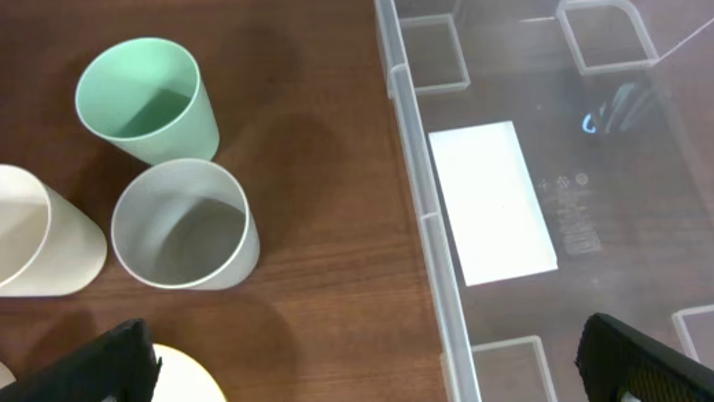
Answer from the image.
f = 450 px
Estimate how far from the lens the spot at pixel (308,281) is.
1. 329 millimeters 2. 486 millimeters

1

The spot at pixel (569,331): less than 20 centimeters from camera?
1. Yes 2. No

2

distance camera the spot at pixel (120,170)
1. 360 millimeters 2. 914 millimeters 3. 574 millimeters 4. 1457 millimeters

1

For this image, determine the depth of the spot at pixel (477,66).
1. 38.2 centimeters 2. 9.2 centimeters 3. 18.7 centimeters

1

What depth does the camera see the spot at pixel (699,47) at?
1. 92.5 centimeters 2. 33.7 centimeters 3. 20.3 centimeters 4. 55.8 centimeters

2

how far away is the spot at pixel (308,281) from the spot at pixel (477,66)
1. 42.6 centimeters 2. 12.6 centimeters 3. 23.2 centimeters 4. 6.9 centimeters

3

